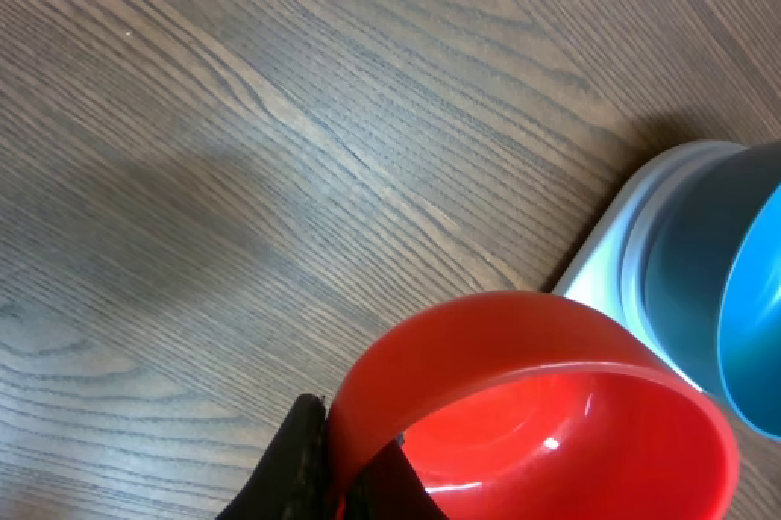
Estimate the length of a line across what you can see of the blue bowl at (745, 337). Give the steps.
Physical span ~ 14.3 cm
Edges: (736, 155), (736, 410)
Apparent span = 410 - 155 = 255 px
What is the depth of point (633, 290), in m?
0.296
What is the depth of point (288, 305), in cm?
27.7
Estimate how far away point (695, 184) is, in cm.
27.1
